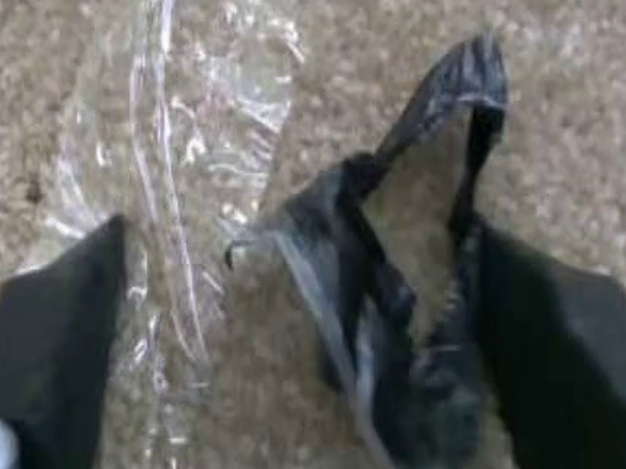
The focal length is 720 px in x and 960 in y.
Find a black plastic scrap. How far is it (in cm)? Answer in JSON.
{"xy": [417, 396], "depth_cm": 11.7}
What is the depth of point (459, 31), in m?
0.139
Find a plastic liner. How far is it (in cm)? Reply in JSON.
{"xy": [184, 88], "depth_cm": 13.9}
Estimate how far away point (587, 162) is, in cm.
13.1
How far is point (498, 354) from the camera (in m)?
0.111
